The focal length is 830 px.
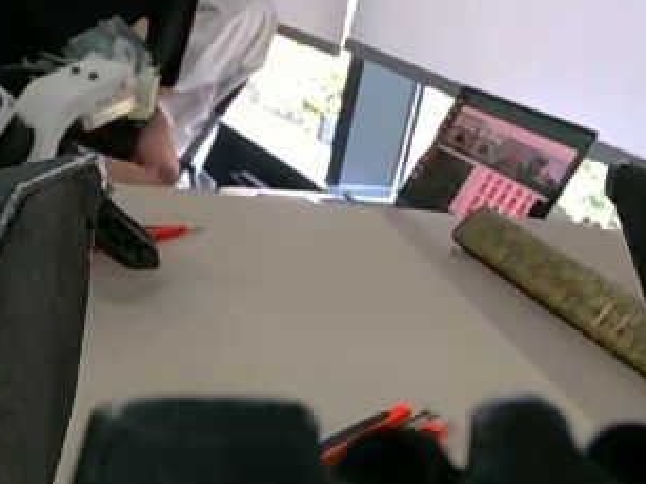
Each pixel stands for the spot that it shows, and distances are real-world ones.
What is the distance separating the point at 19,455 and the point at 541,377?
480 millimetres

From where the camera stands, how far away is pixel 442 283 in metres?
0.634

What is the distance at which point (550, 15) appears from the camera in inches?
49.64

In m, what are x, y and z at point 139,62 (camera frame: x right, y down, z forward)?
(-0.118, -0.117, 0.528)

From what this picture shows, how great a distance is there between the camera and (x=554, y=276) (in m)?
0.630

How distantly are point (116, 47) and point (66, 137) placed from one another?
0.275 feet

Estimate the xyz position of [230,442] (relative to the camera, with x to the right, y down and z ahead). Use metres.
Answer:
(-0.005, 0.011, 0.048)

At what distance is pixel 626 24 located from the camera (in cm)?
115.2

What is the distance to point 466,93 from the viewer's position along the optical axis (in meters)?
1.239

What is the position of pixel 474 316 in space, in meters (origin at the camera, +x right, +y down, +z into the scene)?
(0.106, 0.050, 0.588)

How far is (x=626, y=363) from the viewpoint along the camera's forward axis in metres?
0.561

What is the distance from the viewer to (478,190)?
3.903ft

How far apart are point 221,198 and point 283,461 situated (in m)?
0.690

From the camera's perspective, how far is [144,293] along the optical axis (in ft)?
1.647

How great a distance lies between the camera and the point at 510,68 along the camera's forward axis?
133.2cm
